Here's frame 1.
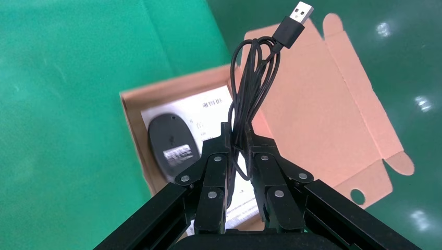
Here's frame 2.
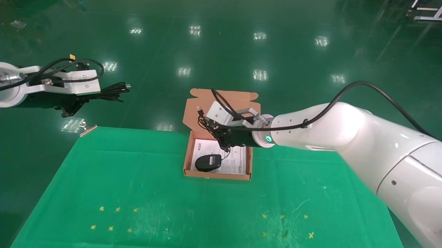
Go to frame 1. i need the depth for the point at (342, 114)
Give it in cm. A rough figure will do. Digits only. 39
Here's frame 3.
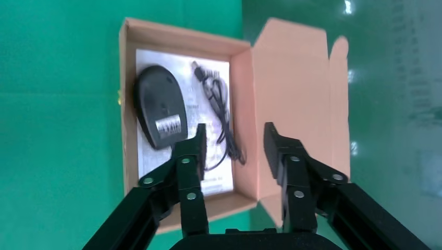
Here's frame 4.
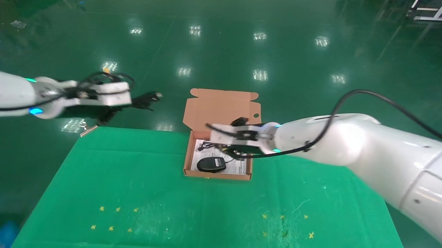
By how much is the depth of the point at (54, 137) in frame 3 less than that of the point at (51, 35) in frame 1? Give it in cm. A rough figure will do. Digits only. 9
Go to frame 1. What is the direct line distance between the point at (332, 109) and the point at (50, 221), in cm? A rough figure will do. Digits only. 44
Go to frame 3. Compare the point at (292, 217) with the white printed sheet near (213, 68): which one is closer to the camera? point at (292, 217)
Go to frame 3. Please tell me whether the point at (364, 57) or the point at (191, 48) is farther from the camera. point at (364, 57)
